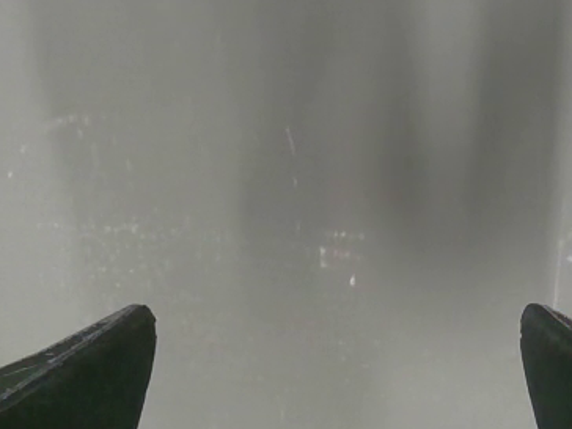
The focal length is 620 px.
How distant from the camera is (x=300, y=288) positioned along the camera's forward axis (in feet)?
0.651

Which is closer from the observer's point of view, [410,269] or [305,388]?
[410,269]

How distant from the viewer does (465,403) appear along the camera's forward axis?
19.5 centimetres

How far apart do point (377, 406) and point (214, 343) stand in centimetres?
5.9

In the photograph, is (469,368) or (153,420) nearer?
(469,368)

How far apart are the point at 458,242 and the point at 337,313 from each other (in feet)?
0.149

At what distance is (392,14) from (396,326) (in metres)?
0.094

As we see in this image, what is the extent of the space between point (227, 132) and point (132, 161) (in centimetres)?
3.3

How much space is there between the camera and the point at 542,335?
12.9 centimetres

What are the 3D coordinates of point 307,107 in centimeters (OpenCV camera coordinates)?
(0.6, -3.1, 18.2)

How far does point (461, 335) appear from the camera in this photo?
0.189m

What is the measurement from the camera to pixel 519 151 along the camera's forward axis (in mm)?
170

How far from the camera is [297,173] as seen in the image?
18.8cm

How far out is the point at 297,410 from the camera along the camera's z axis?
0.695 ft

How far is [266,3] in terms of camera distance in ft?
0.579

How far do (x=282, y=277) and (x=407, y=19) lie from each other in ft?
0.286

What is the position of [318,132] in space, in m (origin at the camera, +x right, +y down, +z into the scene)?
(0.010, -0.024, 0.183)

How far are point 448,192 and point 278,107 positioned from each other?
56 millimetres

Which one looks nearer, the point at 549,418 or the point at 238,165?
the point at 549,418

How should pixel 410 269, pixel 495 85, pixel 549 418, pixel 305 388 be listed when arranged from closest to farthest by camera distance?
pixel 549 418 → pixel 495 85 → pixel 410 269 → pixel 305 388

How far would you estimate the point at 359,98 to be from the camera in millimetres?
177

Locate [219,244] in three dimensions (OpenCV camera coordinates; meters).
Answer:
(-0.021, 0.010, 0.201)

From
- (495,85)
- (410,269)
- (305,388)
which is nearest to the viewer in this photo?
(495,85)
